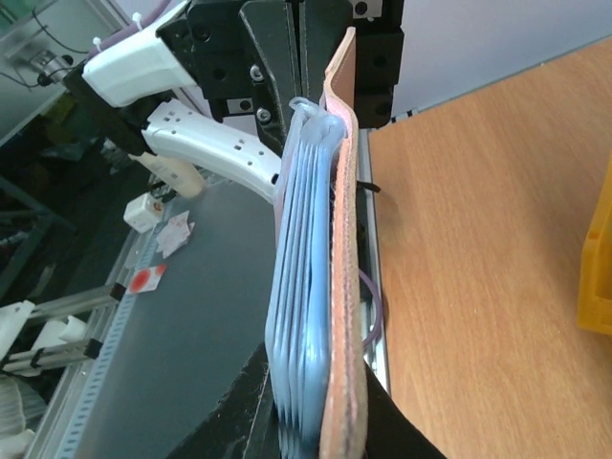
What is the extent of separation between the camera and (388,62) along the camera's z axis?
0.619ft

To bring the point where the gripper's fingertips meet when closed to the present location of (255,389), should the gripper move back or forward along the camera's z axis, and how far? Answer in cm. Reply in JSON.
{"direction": "back", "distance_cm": 3.0}

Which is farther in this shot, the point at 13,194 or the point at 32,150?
the point at 32,150

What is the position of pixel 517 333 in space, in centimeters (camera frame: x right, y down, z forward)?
(20.0, 10.0, 34.8)

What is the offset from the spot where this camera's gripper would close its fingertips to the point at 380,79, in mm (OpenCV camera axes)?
(39, -110, 100)

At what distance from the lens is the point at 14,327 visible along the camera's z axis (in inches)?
31.00

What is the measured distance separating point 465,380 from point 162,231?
63.6 centimetres

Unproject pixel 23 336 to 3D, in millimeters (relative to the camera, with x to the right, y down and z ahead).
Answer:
(-612, 239, 813)

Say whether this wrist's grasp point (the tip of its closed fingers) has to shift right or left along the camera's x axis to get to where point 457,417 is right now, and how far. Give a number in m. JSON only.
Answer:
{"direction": "right", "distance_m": 0.137}

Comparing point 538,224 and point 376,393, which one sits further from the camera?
point 538,224

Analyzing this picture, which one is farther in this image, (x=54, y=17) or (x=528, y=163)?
(x=54, y=17)

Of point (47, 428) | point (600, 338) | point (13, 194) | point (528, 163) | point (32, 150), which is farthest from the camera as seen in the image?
point (32, 150)

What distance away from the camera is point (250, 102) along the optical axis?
0.661 ft

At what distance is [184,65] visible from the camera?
0.317 metres

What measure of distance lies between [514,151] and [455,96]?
23.8 cm

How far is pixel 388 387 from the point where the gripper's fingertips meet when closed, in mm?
321

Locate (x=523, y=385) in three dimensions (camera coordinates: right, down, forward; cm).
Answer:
(19.0, 13.7, 32.1)

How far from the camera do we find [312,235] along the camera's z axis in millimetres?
70

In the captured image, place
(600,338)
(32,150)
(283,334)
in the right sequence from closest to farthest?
(283,334) < (600,338) < (32,150)

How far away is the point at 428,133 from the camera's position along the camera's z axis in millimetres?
579

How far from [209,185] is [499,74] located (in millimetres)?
596

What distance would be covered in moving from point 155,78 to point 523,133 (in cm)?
44.9

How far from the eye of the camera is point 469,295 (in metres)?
0.393

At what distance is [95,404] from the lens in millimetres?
575

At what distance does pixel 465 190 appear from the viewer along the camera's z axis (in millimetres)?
479

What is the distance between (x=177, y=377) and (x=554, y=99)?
0.639 metres

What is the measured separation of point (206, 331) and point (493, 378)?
382mm
